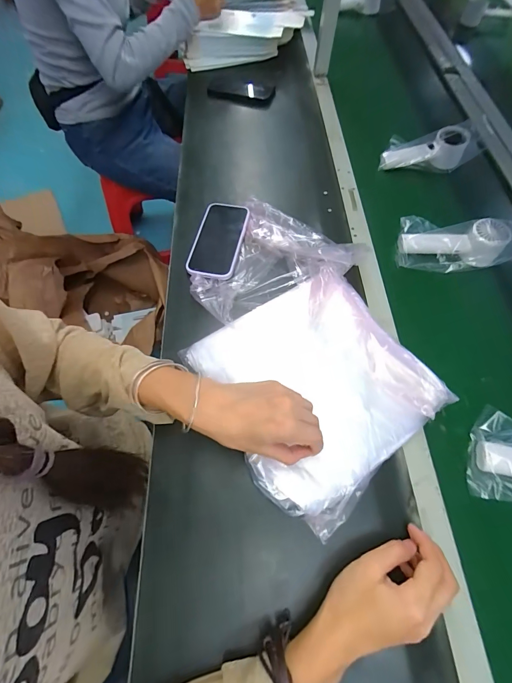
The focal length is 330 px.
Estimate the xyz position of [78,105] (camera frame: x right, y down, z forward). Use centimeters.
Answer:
(-42.9, -57.5, 77.2)

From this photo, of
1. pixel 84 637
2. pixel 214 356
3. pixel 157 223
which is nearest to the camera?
pixel 84 637

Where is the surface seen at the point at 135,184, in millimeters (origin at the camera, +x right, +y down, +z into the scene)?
(-350, -461, 943)

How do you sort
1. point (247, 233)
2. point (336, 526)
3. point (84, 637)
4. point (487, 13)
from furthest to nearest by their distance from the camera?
point (487, 13) → point (247, 233) → point (336, 526) → point (84, 637)

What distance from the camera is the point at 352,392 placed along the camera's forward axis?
0.400 metres

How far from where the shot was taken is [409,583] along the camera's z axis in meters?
0.308

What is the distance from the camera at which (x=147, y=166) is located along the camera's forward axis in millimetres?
889

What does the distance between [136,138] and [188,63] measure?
0.225 meters

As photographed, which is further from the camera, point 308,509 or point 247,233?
point 247,233

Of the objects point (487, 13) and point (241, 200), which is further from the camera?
point (487, 13)

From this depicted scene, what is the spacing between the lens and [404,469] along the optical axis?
39.9 cm

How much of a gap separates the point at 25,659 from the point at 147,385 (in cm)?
19.8

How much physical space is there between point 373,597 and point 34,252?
137.6cm

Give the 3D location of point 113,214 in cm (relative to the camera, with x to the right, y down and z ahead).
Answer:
(-51.2, -46.2, 117.9)

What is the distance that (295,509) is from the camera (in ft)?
1.236

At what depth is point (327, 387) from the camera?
0.401m

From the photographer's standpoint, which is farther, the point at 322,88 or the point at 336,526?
the point at 322,88

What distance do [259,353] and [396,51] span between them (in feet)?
3.673

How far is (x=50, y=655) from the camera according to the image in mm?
265

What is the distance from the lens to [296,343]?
423 millimetres

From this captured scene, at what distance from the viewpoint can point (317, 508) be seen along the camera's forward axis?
1.223 feet

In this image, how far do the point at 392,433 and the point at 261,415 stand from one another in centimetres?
18.1

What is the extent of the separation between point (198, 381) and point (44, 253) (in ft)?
3.806
